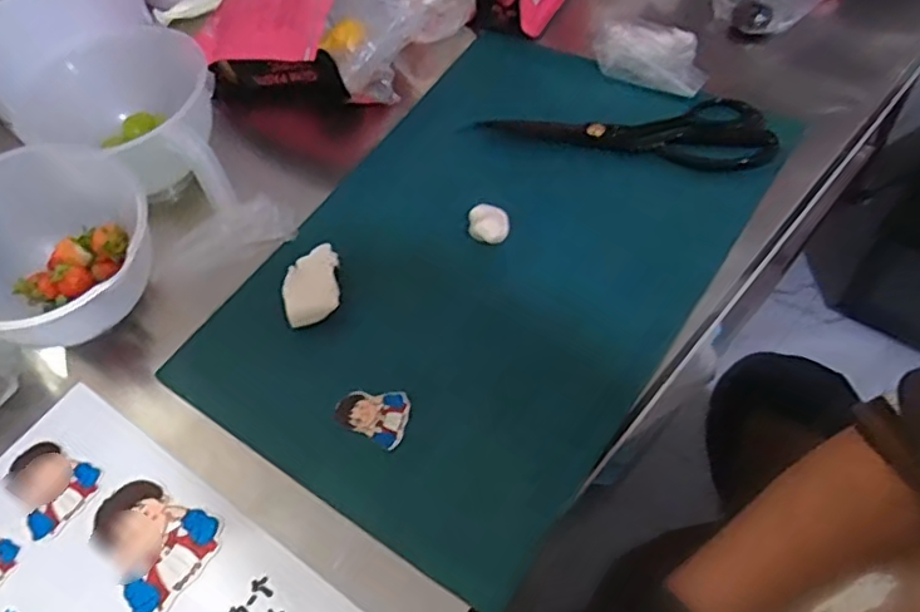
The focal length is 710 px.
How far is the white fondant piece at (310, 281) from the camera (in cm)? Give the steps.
Opposite edges: (317, 246), (316, 325)
True size ~ 5.9 cm
Size in the image = sqrt((317 - 316)**2 + (325 - 246)**2) = 79 px
Depth = focal length * true size / size in the image = 710 * 5.9 / 79 = 53.0 cm
